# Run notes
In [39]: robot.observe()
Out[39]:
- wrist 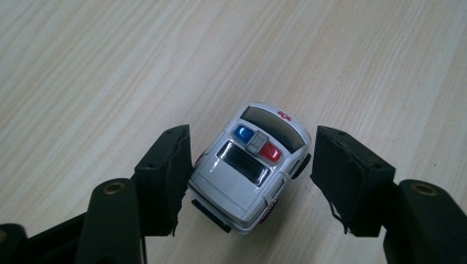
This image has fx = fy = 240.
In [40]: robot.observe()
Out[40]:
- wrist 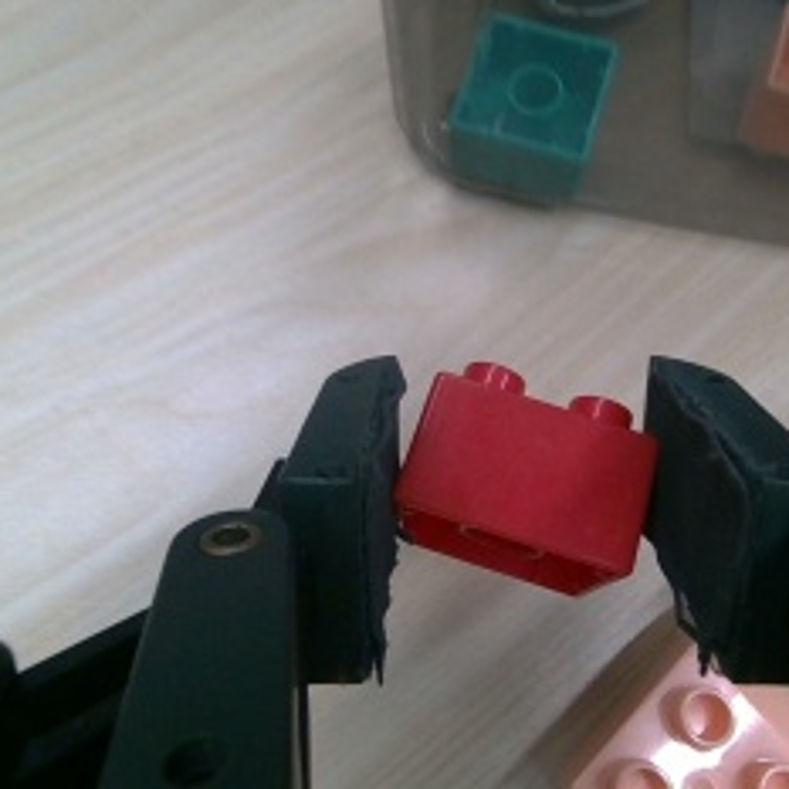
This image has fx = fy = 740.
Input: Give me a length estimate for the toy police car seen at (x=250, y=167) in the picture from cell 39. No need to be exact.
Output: 57 millimeters.
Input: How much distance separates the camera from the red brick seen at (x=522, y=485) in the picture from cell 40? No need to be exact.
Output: Around 95 millimeters.
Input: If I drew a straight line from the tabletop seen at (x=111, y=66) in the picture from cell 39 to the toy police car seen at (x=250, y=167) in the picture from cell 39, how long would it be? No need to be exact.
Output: approx 117 millimeters
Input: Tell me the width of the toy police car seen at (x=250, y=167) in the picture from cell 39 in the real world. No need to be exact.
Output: I'd put it at 34 millimeters.
